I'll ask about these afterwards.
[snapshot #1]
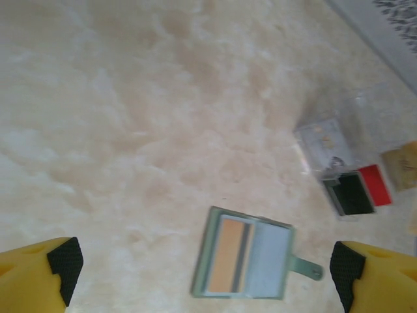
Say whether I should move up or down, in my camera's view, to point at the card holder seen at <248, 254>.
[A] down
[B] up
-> A
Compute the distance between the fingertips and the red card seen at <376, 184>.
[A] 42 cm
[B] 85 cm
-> A
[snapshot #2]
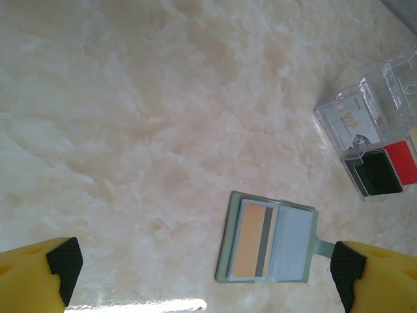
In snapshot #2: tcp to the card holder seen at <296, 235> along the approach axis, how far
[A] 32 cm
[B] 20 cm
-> B
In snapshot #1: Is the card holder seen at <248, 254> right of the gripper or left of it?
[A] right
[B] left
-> A
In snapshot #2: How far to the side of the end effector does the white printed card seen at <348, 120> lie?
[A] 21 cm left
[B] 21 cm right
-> B
